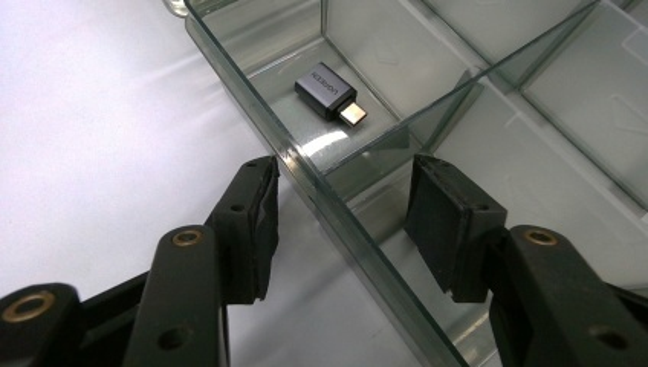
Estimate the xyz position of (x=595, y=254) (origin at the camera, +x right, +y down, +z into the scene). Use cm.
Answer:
(6.4, 1.7, 7.7)

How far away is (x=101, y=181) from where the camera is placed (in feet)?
0.37

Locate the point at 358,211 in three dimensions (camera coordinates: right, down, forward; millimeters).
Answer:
(12, 10, 109)

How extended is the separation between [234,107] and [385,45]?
0.06m

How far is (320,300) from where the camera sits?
0.10 metres

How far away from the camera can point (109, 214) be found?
0.11 metres

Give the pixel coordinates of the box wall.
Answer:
(336, 220)

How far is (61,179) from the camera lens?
111 mm

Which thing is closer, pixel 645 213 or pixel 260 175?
pixel 260 175

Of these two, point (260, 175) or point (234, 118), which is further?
point (234, 118)

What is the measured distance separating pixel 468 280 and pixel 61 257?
0.381 ft

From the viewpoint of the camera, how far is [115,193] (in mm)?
110

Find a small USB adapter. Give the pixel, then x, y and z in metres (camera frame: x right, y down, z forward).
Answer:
[330,92], at (0.003, -0.032, 0.117)

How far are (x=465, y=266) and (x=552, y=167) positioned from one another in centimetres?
3.5

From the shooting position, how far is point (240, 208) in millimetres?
66

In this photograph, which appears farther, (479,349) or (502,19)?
(502,19)

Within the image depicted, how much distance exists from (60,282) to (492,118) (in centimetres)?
13.2

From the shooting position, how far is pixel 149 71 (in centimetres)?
12.9

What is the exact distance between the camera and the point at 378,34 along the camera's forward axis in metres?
0.10
